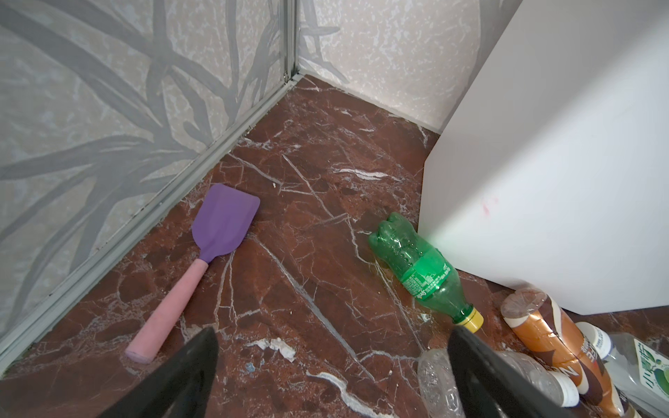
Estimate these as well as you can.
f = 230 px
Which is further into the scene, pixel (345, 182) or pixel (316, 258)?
pixel (345, 182)

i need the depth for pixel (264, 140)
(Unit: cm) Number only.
41.9

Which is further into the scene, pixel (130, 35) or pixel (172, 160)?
pixel (172, 160)

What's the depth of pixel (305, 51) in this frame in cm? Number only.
54.5

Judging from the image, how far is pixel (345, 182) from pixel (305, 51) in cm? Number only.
34.2

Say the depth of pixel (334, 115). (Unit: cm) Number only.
48.4

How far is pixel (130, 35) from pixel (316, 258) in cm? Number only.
33.1

